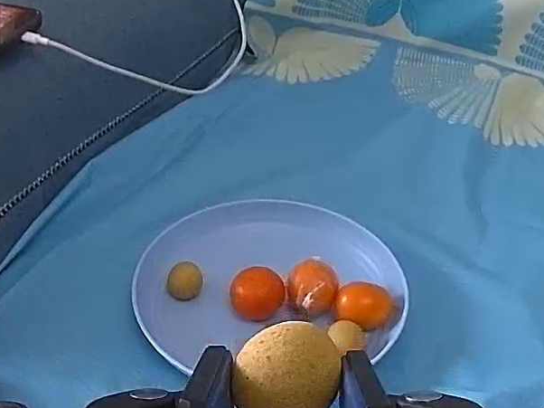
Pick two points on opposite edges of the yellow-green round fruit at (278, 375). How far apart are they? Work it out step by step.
Real size ≈ 2.0 cm
Endpoints: (234, 371), (339, 381)
Apparent size = sqrt((339 - 234)^2 + (381 - 371)^2) = 105 px
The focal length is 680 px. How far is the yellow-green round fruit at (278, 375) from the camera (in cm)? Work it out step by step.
Depth = focal length * real size / apparent size = 680 * 2.0 / 105 = 13.0 cm
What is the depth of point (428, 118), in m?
0.723
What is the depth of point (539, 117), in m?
0.721
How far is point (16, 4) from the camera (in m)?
0.548
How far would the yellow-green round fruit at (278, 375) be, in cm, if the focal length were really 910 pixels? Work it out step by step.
Depth = focal length * real size / apparent size = 910 * 2.0 / 105 = 17.3 cm
